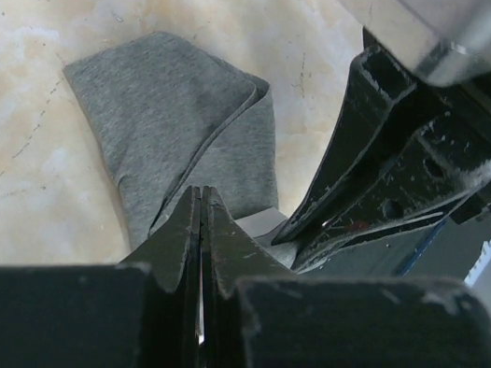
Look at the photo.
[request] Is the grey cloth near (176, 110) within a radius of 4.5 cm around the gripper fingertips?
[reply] no
